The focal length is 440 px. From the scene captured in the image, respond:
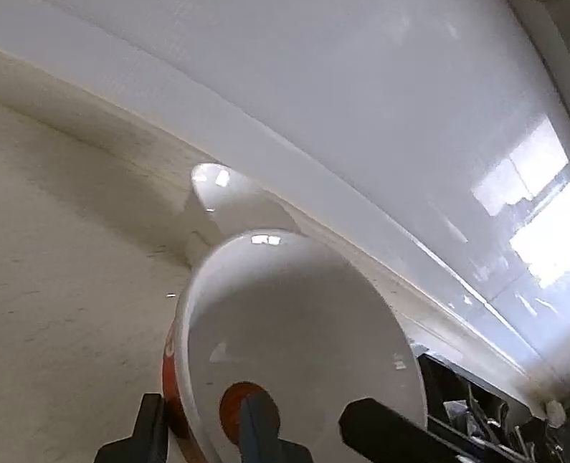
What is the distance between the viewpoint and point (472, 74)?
0.434 meters

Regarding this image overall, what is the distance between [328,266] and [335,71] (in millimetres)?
285

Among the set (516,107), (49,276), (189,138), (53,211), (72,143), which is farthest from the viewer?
(516,107)

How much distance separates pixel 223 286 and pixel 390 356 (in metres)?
0.072

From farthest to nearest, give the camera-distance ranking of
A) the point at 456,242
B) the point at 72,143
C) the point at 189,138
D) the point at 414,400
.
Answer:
1. the point at 456,242
2. the point at 189,138
3. the point at 72,143
4. the point at 414,400

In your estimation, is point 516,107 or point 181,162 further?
point 516,107

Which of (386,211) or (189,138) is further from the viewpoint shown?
(386,211)

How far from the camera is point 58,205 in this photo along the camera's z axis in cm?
27.1

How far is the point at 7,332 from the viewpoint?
179 mm

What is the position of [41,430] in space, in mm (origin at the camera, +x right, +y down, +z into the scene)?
(-105, 87, 157)

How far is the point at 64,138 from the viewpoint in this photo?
336 millimetres

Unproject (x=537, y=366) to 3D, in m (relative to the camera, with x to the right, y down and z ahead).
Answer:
(0.666, 0.315, 0.960)

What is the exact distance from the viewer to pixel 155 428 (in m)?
0.091

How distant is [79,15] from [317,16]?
0.670 ft

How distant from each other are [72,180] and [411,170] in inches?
14.35

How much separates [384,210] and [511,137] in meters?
0.199

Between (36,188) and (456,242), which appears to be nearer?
(36,188)

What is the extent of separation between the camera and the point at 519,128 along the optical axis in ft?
1.624

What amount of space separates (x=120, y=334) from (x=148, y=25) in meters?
0.254

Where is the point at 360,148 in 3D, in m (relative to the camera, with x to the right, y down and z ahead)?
(0.082, -0.089, 0.461)

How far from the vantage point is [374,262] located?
1.854 ft

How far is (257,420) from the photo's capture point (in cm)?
9.3

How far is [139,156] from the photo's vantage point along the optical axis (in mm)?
384
